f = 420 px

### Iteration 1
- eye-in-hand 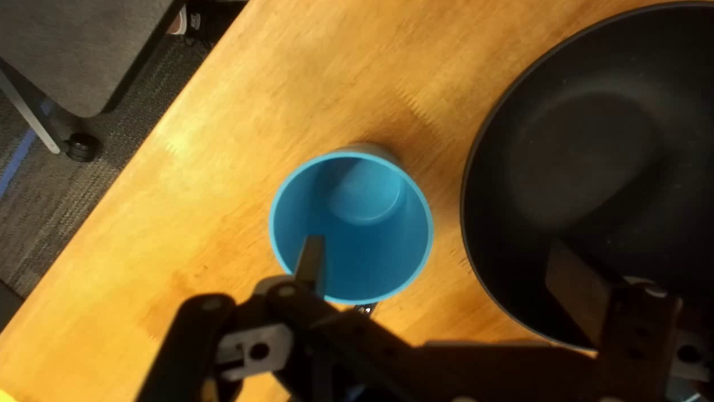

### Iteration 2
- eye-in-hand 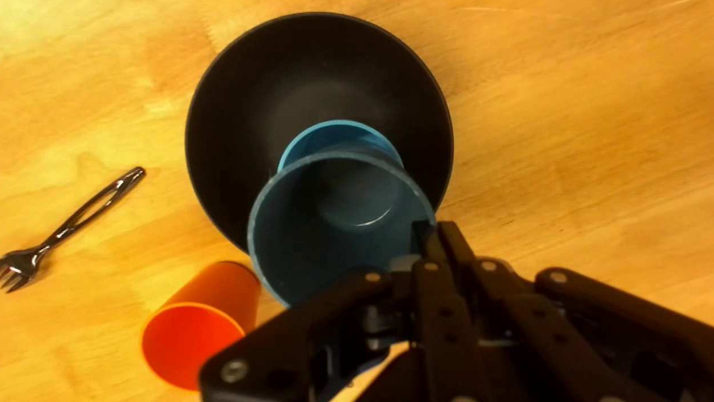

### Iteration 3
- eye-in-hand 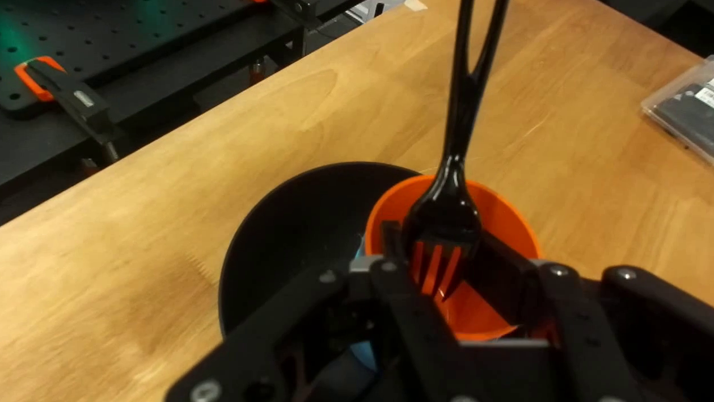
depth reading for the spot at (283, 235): 0.268 m
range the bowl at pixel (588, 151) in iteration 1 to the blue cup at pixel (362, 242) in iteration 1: 0.148 m
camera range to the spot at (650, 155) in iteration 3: 0.431 m
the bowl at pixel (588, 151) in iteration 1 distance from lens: 0.252 m
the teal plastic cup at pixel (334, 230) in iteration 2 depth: 0.240 m
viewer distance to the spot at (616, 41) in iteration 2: 0.306 m
